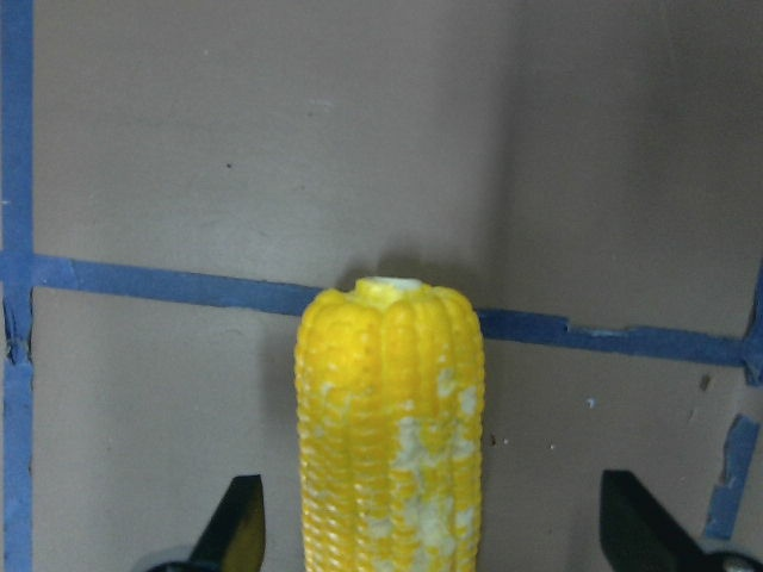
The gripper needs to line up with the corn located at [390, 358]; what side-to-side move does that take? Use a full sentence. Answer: Centering the tool tip on the corn calls for a sideways translation of 0.011m to the left.
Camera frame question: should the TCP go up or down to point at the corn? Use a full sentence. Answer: Aiming the end effector at the corn requires, in the camera image, a move up.
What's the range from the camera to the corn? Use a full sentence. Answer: The corn is at a depth of 0.128m.
